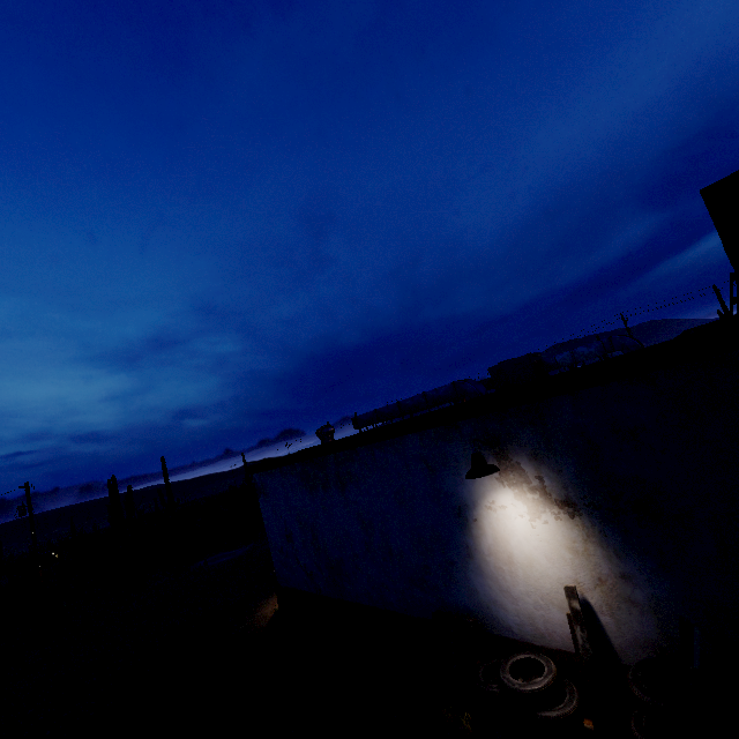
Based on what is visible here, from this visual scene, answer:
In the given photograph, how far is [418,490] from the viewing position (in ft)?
20.7

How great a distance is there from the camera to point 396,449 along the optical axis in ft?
21.6

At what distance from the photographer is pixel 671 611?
393cm

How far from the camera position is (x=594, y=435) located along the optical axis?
4.29 m

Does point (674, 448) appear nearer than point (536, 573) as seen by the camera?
Yes

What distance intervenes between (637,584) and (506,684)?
193 cm

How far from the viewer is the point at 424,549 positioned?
6363mm

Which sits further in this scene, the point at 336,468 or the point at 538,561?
the point at 336,468

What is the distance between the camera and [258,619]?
1077 cm

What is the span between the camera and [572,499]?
4.54 metres

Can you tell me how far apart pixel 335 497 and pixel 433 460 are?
3017 mm

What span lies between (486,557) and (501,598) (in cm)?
59

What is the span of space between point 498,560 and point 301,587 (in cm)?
619

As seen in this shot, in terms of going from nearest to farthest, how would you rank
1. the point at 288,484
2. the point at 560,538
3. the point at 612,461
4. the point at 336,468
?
the point at 612,461 → the point at 560,538 → the point at 336,468 → the point at 288,484

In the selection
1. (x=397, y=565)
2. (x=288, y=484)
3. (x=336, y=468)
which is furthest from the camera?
(x=288, y=484)

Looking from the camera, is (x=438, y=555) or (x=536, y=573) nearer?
(x=536, y=573)

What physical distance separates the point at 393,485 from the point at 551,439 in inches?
121

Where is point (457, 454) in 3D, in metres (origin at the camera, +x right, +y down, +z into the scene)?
(1.36, 1.30, 5.68)

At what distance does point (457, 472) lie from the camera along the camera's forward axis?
5.71 meters

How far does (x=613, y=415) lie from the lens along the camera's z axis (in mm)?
4133

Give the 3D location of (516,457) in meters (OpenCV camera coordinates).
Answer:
(1.99, 1.20, 5.00)

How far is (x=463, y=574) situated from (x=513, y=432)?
8.40 feet

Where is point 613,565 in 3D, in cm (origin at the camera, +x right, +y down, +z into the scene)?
(283, 227, 428)
